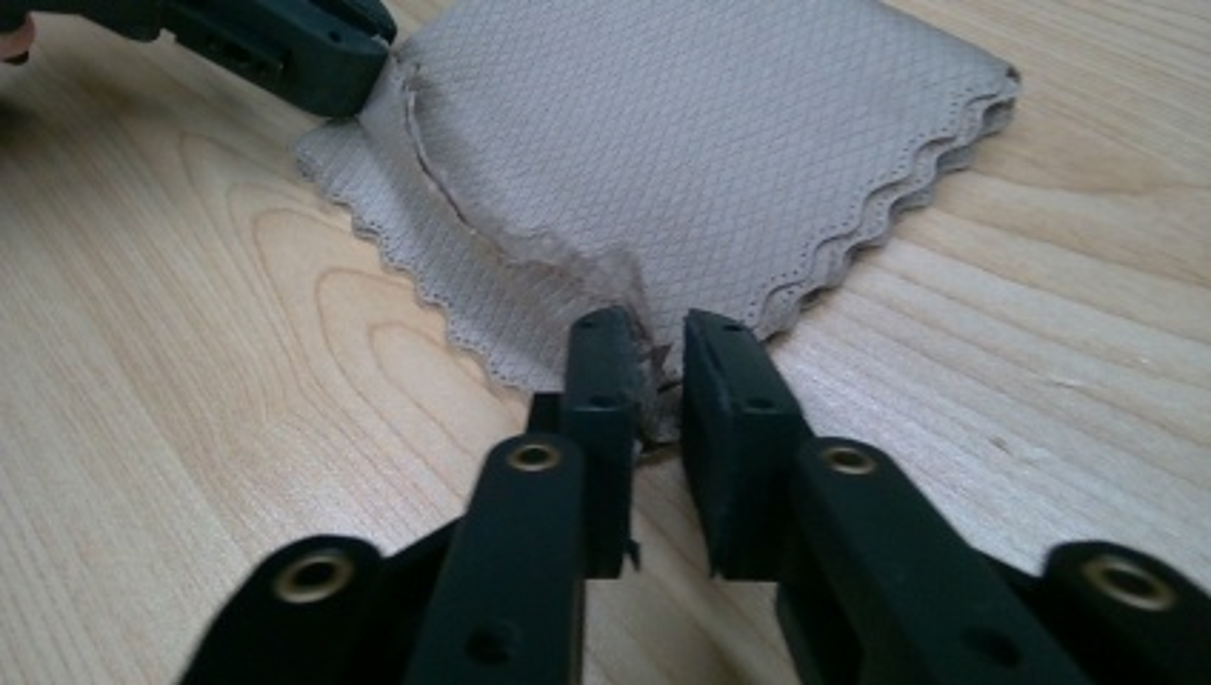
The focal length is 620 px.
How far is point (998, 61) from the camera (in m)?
0.11
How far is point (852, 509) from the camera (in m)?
0.06
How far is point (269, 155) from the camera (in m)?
0.17
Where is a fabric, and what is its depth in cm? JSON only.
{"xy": [649, 155], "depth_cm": 12.6}
